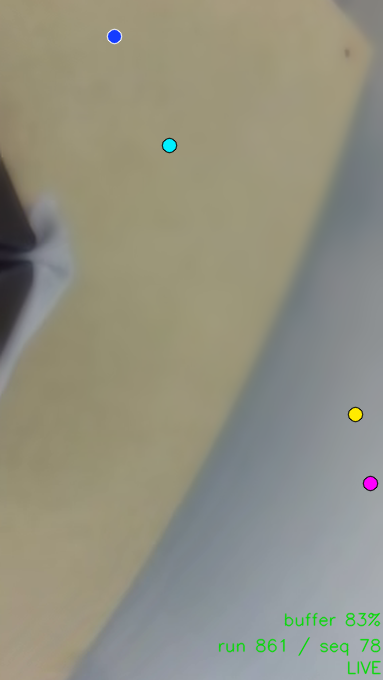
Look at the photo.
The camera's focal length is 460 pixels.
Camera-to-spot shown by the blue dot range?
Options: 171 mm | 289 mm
171 mm
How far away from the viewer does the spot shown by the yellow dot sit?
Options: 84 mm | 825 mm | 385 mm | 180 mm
385 mm
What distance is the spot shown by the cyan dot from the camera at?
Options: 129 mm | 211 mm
211 mm
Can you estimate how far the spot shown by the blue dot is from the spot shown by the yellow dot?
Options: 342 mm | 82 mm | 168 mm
342 mm
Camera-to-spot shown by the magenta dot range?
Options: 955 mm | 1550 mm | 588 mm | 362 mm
362 mm
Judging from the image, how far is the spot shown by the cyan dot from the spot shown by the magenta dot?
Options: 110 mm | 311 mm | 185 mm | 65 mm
311 mm
